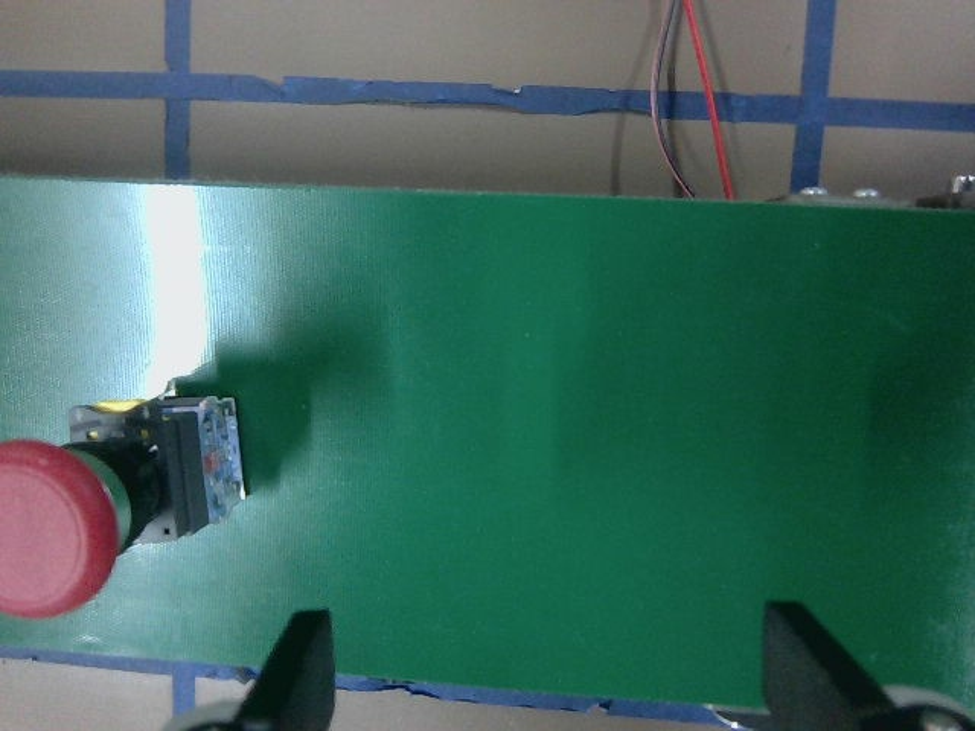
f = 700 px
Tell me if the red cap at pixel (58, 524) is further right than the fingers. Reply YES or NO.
NO
